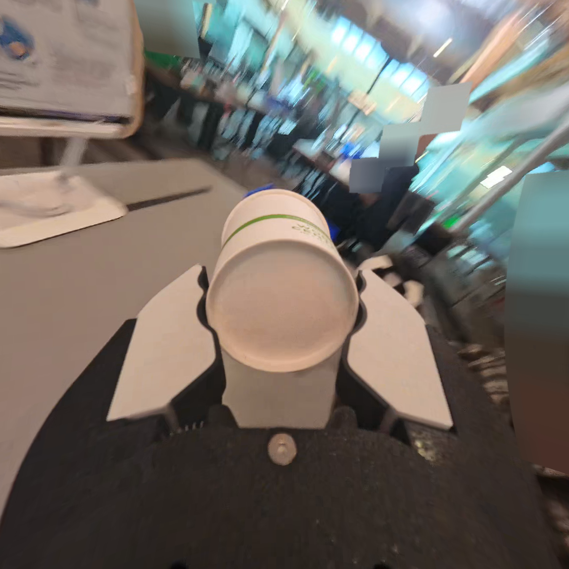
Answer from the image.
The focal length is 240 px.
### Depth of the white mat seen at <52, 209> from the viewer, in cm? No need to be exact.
43

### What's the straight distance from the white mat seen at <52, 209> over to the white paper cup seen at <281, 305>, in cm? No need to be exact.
54

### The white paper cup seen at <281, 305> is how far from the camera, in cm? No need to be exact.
10

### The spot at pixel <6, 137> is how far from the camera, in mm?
1581

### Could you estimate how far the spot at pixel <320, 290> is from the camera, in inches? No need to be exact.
4

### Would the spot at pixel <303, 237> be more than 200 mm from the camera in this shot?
No.

